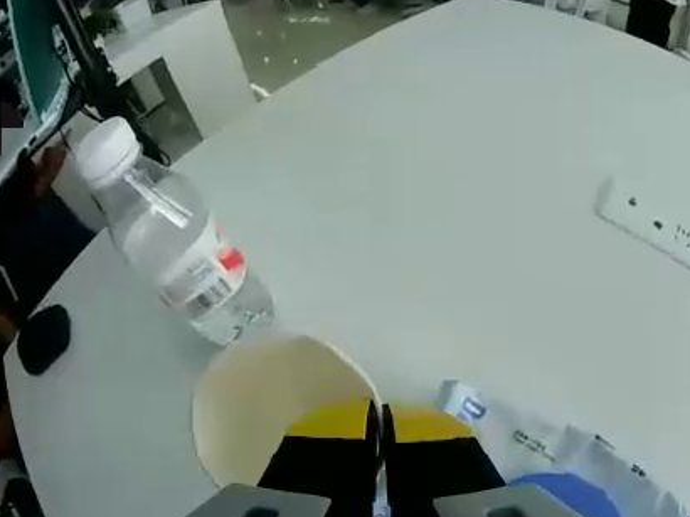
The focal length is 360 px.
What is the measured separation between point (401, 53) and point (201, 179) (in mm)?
347

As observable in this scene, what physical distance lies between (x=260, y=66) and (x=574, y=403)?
9.689 ft

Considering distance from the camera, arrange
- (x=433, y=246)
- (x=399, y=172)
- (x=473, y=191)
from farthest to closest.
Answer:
1. (x=399, y=172)
2. (x=473, y=191)
3. (x=433, y=246)

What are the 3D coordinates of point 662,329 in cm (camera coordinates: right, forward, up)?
(22.6, 17.8, -5.4)

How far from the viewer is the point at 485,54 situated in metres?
0.435

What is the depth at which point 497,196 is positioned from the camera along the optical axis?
0.916 ft

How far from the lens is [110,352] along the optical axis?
27.1 cm

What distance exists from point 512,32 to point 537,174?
0.387 m

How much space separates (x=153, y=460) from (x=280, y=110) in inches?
16.33

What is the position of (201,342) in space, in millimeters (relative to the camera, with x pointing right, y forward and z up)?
(-113, 259, -66)

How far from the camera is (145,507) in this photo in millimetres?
185

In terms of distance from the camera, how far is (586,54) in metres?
0.409

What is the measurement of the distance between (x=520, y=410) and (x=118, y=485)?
0.296m

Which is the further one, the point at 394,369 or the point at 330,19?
the point at 330,19

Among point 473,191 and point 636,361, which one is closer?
point 636,361

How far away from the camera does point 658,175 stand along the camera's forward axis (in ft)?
0.824

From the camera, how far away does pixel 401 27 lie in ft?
1.791

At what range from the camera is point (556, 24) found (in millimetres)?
493

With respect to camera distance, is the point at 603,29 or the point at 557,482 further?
the point at 603,29

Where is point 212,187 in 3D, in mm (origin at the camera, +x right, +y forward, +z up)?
(-146, 368, 76)

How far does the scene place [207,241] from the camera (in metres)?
0.172

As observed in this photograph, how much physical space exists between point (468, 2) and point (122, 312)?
0.850 m

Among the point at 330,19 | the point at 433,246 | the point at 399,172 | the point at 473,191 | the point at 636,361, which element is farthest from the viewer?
the point at 330,19
